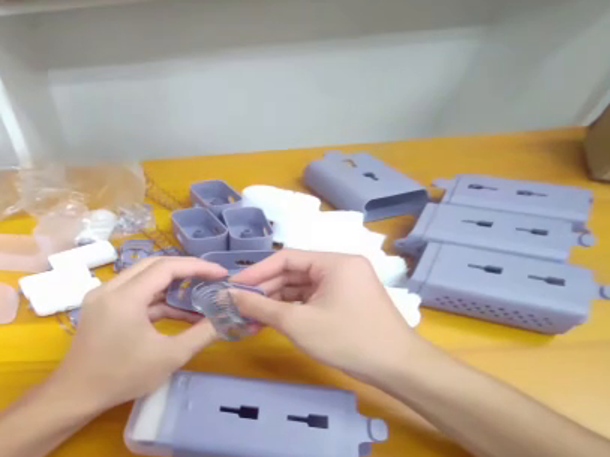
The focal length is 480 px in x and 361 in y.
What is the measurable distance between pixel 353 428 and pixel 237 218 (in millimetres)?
313

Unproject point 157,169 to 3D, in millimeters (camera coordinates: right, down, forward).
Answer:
(-175, -97, 596)

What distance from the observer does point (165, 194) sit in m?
0.564

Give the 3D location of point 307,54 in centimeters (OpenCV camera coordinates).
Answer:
(-1.4, -36.2, 94.1)

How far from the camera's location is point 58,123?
2.926ft

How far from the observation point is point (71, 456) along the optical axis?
24.9 cm

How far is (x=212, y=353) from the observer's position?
1.174 ft

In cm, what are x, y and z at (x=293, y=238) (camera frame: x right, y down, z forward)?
(-1.2, 1.2, 47.5)

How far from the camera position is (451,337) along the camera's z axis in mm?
420

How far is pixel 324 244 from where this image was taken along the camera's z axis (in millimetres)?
474

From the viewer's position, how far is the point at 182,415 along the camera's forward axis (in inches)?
10.32

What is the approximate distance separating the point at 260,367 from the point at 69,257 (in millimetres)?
222

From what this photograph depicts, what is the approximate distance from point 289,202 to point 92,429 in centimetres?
35.2

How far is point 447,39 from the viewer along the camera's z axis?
3.175 feet

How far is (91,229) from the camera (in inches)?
17.72

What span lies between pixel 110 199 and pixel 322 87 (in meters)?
0.595
